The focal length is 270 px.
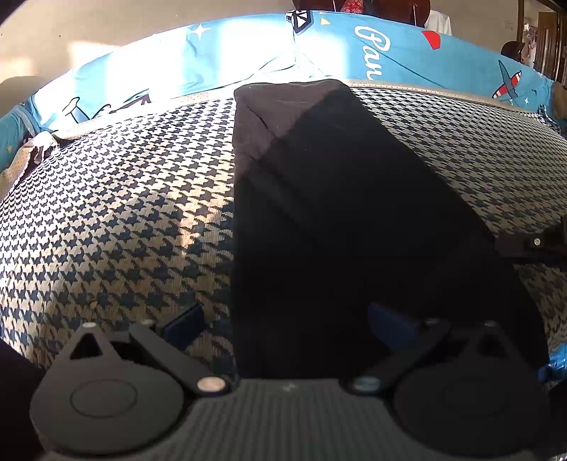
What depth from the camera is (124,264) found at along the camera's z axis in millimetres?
182

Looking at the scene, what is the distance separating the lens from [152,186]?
258mm

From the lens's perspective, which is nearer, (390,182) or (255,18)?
(390,182)

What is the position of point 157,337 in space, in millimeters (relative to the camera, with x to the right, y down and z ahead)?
(-46, 32, 80)

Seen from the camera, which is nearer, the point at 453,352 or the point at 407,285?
the point at 453,352

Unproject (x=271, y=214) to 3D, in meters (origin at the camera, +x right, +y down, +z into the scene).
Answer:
(-0.013, -0.024, 0.202)

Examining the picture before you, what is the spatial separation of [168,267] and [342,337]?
0.429ft

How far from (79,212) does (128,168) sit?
90 millimetres

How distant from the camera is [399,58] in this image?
0.448 metres

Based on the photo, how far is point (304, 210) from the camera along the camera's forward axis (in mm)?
204

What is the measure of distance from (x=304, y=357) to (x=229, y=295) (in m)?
0.062

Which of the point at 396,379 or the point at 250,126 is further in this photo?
the point at 250,126

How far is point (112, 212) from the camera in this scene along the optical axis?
231mm

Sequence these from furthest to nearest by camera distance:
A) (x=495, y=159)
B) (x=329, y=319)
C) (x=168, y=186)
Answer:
(x=495, y=159) → (x=168, y=186) → (x=329, y=319)

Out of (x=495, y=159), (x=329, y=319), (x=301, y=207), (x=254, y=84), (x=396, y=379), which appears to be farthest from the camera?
(x=254, y=84)

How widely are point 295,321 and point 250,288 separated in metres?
0.036

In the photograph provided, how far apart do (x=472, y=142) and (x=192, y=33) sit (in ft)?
1.848

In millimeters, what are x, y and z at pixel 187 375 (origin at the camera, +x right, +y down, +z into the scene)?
(-28, 36, 63)

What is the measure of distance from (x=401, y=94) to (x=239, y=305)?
50.5cm

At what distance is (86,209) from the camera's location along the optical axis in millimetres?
242

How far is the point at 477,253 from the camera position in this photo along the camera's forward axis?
16.6cm

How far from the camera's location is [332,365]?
131mm

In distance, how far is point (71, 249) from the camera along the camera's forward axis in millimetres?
195
